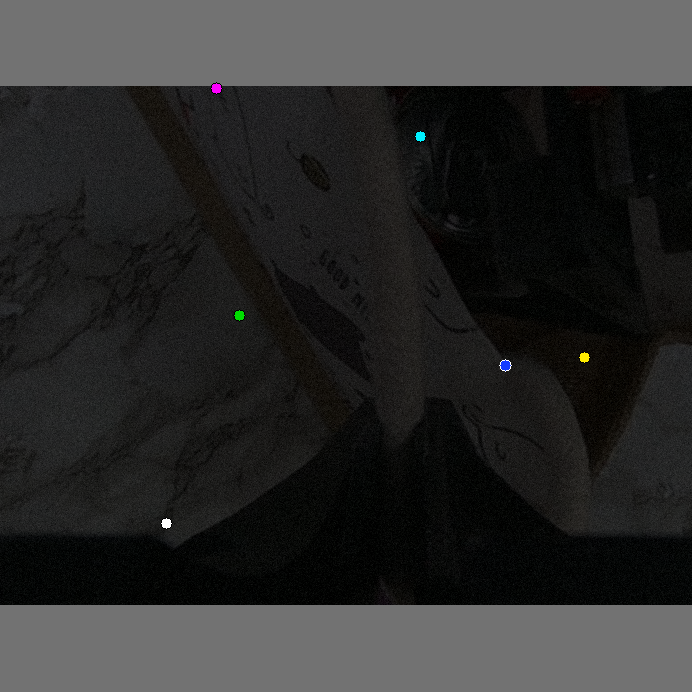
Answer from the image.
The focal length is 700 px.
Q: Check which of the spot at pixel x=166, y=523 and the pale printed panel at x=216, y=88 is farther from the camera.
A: the spot at pixel x=166, y=523
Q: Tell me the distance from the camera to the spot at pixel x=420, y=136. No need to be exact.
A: 207 mm
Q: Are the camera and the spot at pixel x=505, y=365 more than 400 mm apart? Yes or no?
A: no
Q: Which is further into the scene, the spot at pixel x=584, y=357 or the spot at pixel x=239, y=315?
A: the spot at pixel x=239, y=315
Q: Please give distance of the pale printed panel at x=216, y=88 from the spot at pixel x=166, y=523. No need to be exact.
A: 176 mm
